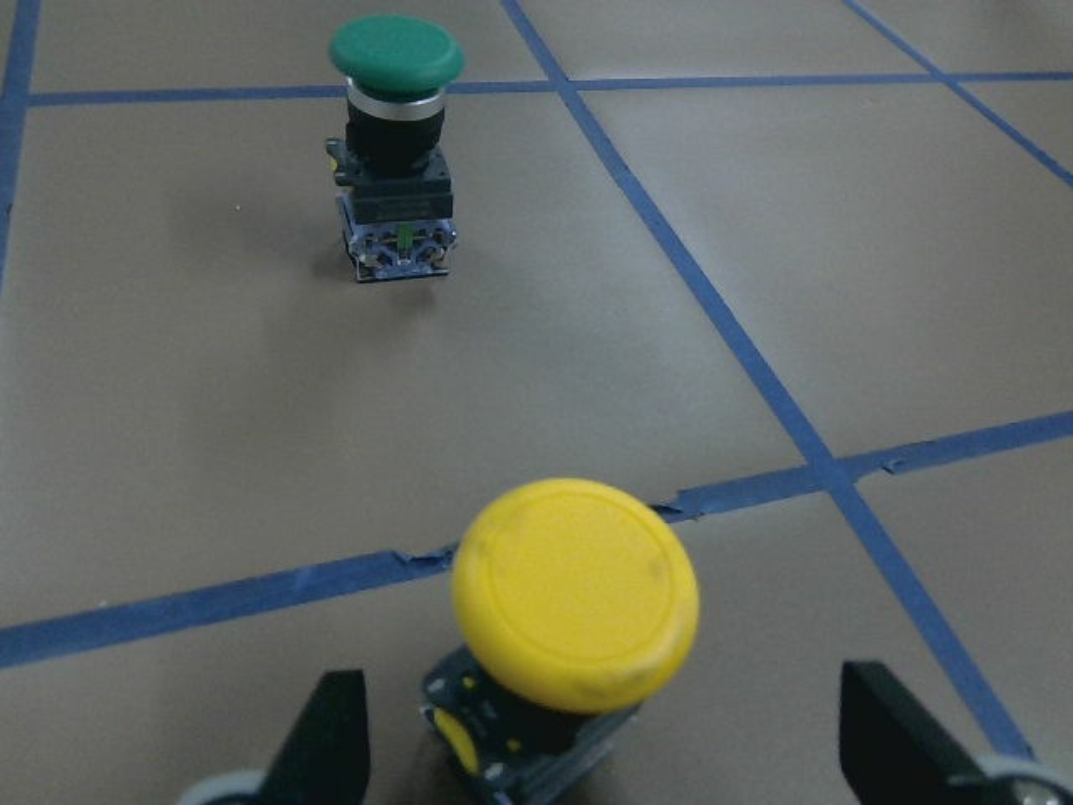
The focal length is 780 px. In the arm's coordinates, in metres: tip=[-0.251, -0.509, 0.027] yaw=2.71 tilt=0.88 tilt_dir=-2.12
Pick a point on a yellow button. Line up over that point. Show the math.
Yellow button: at (575, 604)
Spot straight below the gripper: (598, 689)
Offset right in the image ≈ -0.014 m
Offset up in the image ≈ -0.011 m (measured in the arm's xy plane; from this camera angle, the point appears above the landing spot)
Image right, in the arm's axes = (cos(yaw), sin(yaw)) = (cos(2.71), sin(2.71)) = (-0.908, 0.418)
Image up, in the arm's axes = (-sin(yaw), cos(yaw)) = (-0.418, -0.908)
Move = offset right × image right + offset up × image up = -0.014 × (-0.908, 0.418) + (-0.011) × (-0.418, -0.908) = (0.017, 0.004) m
Target = tip + move = (-0.251, -0.509) + (0.017, 0.004) = (-0.234, -0.505) m
Length of the move = √(0.017² + 0.004²) = 0.017 m
Lined up before the move (within 0.02 m)? 0.017 < 0.02, so yes
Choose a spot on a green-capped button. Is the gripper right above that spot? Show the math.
Green-capped button: at (398, 135)
Spot straight below the gripper: (598, 689)
Offset right in the image ≈ -0.059 m
Offset up in the image ≈ 0.150 m
Image right, in the arm's axes = (cos(yaw), sin(yaw)) = (cos(2.71), sin(2.71)) = (-0.908, 0.418)
Image up, in the arm's axes = (-sin(yaw), cos(yaw)) = (-0.418, -0.908)
Move = offset right × image right + offset up × image up = -0.059 × (-0.908, 0.418) + 0.150 × (-0.418, -0.908) = (-0.009, -0.161) m
Target = tip + move = (-0.251, -0.509) + (-0.009, -0.161) = (-0.260, -0.670) m
Length of the move = √((-0.009)² + (-0.161)²) = 0.161 m
Lined up (within 0.02 m)? 0.161 ≥ 0.02, so no
